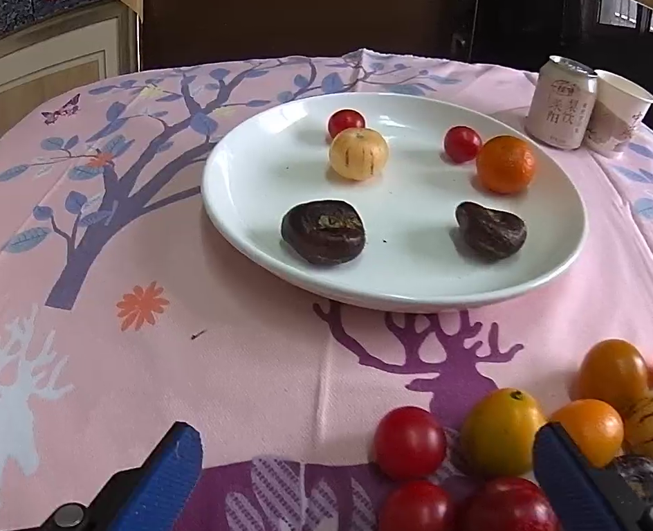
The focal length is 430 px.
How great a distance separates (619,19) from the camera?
83.4cm

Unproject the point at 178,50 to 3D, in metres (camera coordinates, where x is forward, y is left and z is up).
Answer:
(0.985, 0.399, 0.575)

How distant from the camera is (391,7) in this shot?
0.954m

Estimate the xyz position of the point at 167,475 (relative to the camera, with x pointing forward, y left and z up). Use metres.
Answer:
(0.089, 0.040, -0.049)

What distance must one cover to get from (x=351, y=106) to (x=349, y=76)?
13.7 centimetres

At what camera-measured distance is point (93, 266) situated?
0.815 feet

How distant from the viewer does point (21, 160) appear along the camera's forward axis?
361 millimetres

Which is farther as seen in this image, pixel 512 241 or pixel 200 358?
pixel 512 241

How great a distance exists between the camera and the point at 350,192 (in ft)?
0.965

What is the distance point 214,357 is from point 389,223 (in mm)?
137

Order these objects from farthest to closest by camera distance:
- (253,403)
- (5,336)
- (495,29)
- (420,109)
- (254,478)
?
1. (495,29)
2. (420,109)
3. (5,336)
4. (253,403)
5. (254,478)

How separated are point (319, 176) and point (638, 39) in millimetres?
1216

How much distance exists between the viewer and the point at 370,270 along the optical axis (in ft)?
0.772

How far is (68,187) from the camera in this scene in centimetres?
31.7

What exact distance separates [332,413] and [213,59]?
1082 mm

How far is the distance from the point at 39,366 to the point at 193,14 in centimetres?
104.8

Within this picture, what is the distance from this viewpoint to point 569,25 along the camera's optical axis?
0.872 m

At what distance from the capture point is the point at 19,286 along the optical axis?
0.234 meters

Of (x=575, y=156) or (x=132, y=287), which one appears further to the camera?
(x=575, y=156)

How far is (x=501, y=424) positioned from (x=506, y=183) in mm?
196

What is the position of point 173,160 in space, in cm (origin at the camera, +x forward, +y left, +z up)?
(33.6, 12.9, 9.0)

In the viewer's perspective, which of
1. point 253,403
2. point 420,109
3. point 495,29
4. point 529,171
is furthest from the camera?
point 495,29

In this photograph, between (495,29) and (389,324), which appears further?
(495,29)
